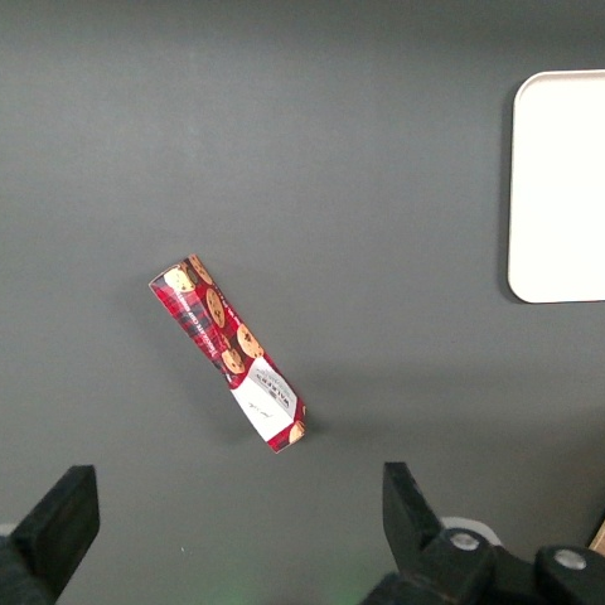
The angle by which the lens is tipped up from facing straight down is 10°.
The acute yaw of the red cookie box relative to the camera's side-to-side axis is 55°.
